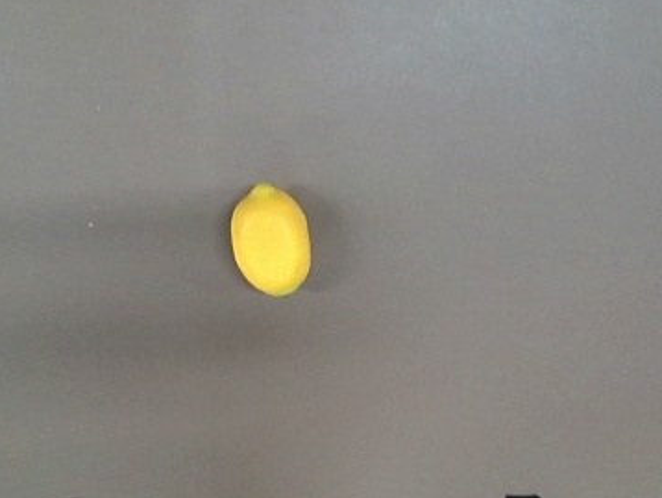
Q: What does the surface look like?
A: It is a plain, smooth grey surface with soft shadows.
Q: Could you tell me how far apart the spot at (30, 165) and the lemon at (270, 243) really are (m)?
A: Around 0.221 meters.
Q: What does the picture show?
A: A single yellow lemon with greenish tips lies on a plain grey surface, with a small bit of something black at the bottom edge.
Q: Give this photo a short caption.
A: A lone lemon on grey
